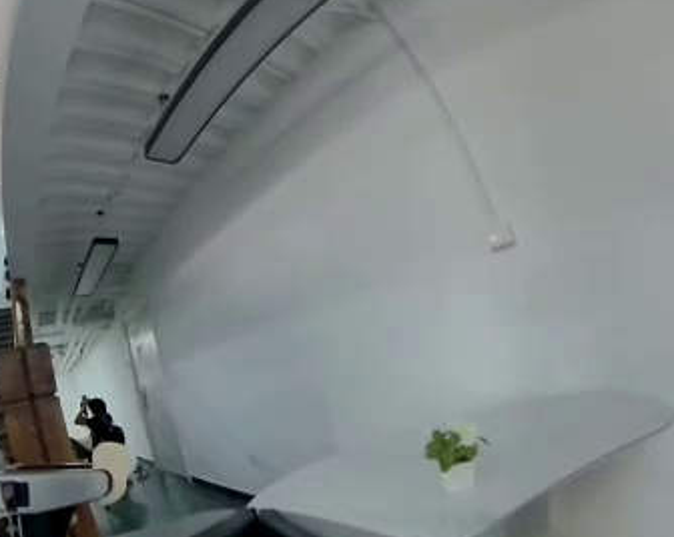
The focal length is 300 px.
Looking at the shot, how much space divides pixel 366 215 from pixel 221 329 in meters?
1.247

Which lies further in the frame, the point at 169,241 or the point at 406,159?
the point at 169,241

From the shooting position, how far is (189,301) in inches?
86.61

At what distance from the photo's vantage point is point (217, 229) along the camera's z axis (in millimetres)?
2018

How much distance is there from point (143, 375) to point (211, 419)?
1399mm

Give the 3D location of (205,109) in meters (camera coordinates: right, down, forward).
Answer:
(-0.534, -0.735, 1.252)

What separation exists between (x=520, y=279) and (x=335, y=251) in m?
0.792

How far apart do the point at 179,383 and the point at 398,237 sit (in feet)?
7.235

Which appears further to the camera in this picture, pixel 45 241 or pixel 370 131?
pixel 45 241

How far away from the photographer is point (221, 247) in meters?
1.991

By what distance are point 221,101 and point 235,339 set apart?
1.375m

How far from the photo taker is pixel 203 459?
6.734 feet

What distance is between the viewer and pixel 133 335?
9.489 ft

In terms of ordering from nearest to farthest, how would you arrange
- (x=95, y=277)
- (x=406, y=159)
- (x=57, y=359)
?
(x=406, y=159) → (x=95, y=277) → (x=57, y=359)

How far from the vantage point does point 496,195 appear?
3.690ft

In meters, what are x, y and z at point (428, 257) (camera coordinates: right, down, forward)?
(0.363, -0.051, 1.251)

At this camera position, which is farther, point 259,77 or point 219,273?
point 219,273

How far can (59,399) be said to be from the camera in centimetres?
52.5

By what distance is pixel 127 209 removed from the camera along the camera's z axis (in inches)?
83.26

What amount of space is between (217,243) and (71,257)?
167.2 centimetres

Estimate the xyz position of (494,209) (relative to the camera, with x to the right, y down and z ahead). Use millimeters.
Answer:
(572, -232, 1125)

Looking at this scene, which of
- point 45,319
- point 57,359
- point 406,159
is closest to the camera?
point 406,159

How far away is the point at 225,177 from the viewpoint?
6.548 feet
